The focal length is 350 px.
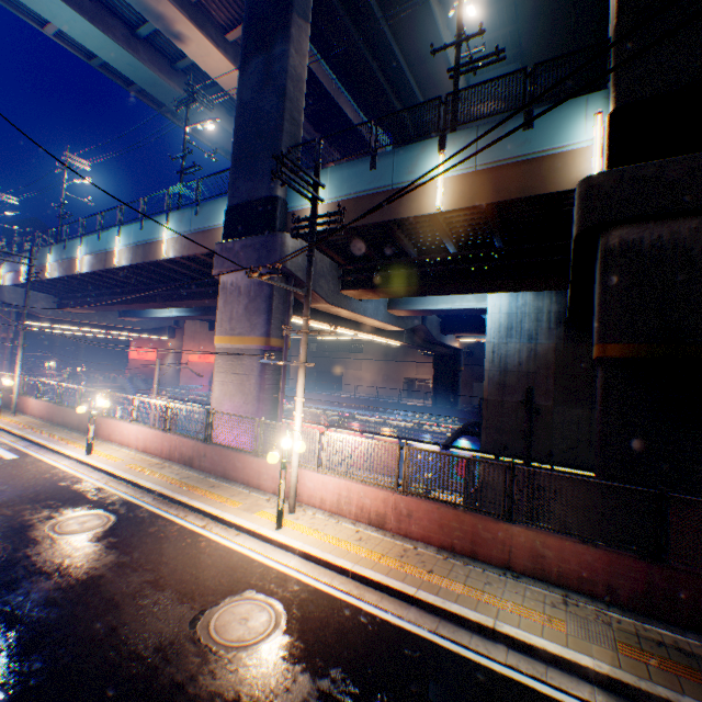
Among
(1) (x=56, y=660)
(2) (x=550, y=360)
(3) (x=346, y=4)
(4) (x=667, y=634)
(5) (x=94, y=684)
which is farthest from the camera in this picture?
(3) (x=346, y=4)

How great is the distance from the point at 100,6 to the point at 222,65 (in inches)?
280

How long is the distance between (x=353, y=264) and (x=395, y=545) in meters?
12.0

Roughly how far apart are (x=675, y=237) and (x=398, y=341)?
1982 cm

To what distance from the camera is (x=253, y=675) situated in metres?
4.86

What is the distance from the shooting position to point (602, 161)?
8.78 metres

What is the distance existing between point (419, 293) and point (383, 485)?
32.8 ft

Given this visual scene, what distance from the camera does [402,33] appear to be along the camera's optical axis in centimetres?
2098

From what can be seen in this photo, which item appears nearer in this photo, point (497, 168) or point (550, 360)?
point (497, 168)

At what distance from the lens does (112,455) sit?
13891mm

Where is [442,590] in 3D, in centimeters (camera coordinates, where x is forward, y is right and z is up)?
(670, 175, -457)

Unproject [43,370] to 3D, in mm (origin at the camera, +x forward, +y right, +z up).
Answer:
(46531, -40788, -2545)

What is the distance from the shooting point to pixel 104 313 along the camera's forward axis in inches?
1457

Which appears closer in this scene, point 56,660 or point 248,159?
point 56,660

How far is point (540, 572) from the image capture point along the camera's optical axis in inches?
283

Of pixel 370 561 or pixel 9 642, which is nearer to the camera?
pixel 9 642

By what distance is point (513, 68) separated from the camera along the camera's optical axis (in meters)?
24.1

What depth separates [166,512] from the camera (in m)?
9.68

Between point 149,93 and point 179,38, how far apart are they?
30.4ft

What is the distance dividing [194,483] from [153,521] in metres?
2.39

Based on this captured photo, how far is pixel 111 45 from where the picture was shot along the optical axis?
2178 centimetres

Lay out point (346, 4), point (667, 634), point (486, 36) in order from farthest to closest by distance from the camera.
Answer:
point (486, 36) → point (346, 4) → point (667, 634)

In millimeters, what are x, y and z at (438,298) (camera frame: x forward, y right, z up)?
(20250, 5031, 3006)
